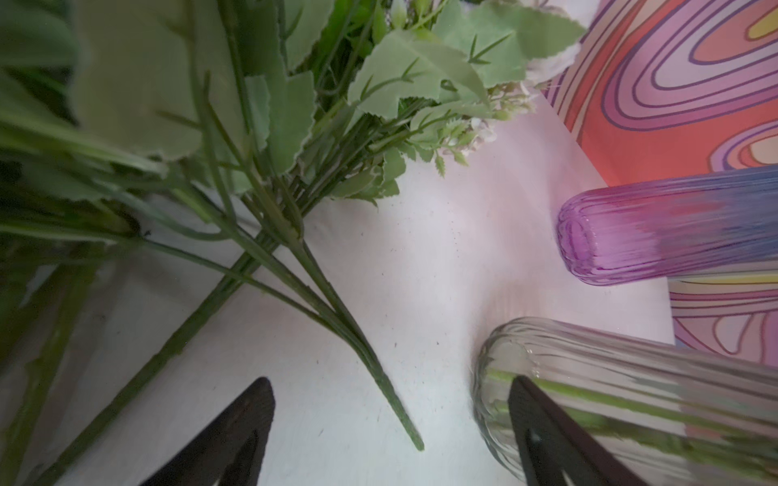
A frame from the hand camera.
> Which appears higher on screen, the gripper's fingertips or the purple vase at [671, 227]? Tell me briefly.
The purple vase at [671, 227] is higher in the shot.
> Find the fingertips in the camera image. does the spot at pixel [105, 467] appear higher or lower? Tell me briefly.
In the camera image, the spot at pixel [105, 467] appears lower than the fingertips.
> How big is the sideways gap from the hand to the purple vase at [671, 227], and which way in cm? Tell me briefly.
Estimate: 25.7 cm right.
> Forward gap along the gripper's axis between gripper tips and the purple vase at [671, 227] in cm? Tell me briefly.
Still 16.1 cm.
